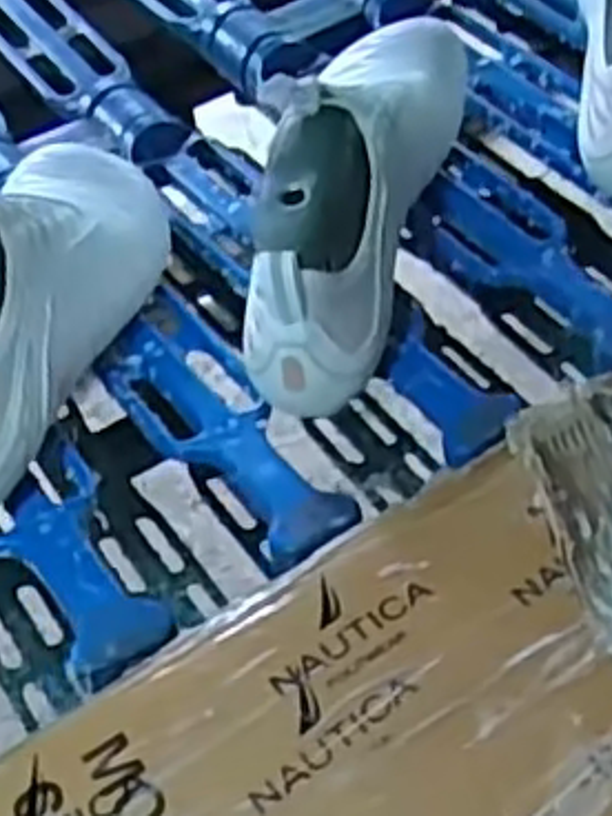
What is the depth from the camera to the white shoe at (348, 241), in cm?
63.7
